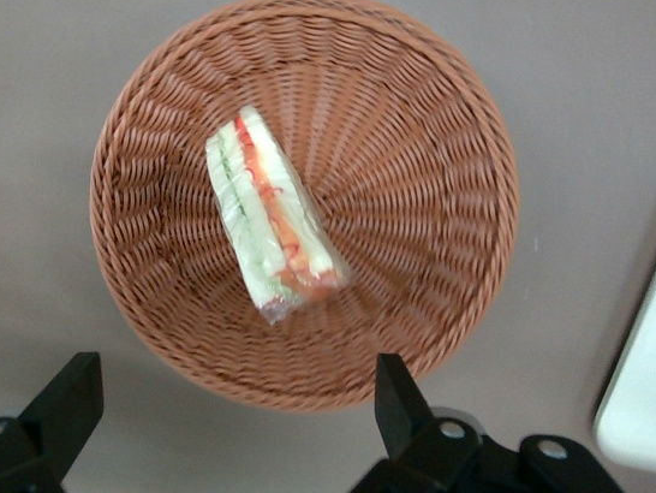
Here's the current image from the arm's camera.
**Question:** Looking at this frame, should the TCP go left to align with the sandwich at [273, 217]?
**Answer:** No.

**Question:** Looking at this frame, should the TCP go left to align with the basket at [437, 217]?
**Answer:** No.

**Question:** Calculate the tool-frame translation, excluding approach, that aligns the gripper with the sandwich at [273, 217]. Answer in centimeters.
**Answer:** It's 1.1 centimeters right and 3.0 centimeters up.

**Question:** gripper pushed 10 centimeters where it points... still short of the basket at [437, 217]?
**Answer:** Yes.

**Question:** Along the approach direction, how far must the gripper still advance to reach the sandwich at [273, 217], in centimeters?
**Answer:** It's 11.3 centimeters.

